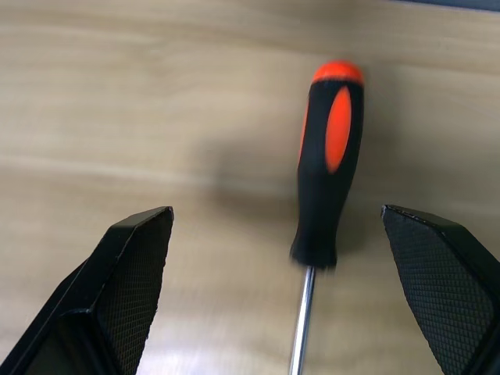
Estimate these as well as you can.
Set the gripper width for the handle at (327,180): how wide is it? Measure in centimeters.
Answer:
2.3 centimetres.
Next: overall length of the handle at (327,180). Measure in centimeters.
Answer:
8.8 centimetres.
